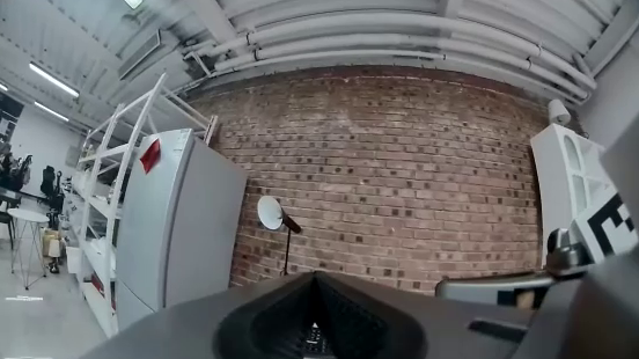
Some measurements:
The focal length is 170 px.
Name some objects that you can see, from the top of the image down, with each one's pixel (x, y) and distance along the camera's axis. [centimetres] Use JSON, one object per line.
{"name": "white floor lamp", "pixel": [271, 213], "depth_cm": 75.1}
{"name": "white refrigerator", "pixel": [177, 232], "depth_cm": 65.7}

